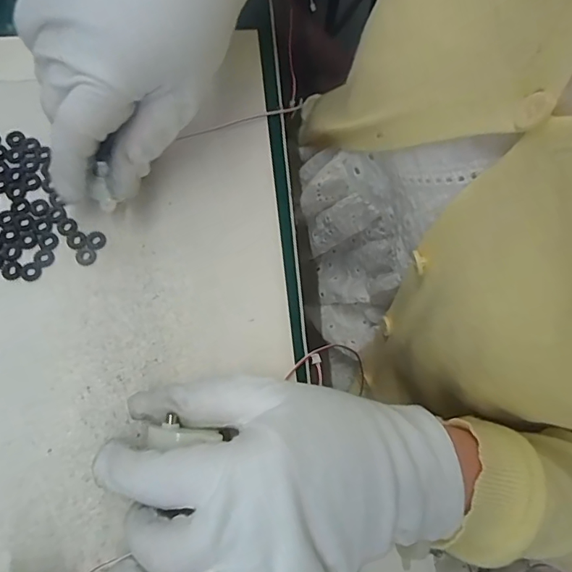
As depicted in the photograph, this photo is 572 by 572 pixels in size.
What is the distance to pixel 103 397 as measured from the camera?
0.229 metres

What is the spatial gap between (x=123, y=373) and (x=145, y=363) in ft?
0.039

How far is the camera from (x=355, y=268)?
1.155 feet

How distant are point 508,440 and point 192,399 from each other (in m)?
0.156

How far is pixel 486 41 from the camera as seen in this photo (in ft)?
0.645

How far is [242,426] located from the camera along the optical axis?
207 mm

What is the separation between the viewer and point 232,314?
0.827 feet

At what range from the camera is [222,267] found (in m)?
0.259

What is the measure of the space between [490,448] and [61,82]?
26.3 cm

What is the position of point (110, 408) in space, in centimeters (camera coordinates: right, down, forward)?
(-8.8, 6.2, 22.8)

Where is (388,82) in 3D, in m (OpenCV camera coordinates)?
(0.047, -0.095, 0.235)

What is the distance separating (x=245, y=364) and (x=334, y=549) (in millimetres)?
95

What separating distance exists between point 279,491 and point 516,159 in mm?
156

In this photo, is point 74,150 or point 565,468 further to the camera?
point 565,468

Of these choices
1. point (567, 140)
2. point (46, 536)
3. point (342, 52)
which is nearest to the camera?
point (567, 140)

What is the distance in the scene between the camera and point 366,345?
1.086 feet

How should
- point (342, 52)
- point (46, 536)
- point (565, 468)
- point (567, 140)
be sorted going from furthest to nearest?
point (342, 52)
point (565, 468)
point (46, 536)
point (567, 140)

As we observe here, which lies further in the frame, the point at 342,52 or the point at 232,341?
the point at 342,52

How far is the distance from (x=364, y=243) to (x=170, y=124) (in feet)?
0.502

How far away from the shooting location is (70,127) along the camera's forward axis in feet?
0.711

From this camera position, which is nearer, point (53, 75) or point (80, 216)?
point (53, 75)

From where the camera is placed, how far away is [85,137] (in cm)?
21.6

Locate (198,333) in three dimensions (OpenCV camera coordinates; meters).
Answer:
(-0.047, 0.025, 0.245)
